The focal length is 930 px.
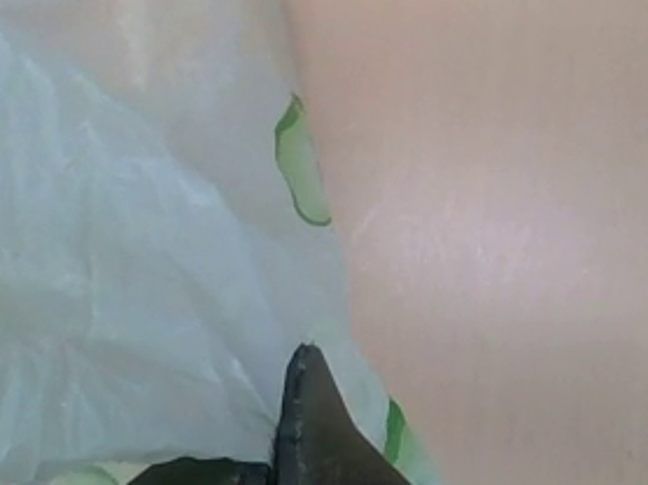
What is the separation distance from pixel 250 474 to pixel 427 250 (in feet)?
0.76

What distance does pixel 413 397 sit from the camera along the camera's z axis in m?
0.32

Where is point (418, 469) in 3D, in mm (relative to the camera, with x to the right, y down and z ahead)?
(31, 76, 308)

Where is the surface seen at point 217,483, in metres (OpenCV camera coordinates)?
(-0.010, 0.024, 0.090)

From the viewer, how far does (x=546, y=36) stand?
32.6 centimetres

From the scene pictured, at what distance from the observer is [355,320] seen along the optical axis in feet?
1.03

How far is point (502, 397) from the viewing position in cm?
31.6

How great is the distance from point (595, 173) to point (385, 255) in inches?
3.13

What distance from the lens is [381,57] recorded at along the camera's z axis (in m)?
0.32

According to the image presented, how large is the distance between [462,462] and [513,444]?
0.062 ft

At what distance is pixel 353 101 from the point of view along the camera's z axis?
32.1 cm

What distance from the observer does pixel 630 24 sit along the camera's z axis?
1.076ft

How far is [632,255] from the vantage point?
32.2cm

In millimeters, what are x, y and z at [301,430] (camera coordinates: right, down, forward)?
(-3, 22, 106)

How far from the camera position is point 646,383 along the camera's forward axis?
1.048ft
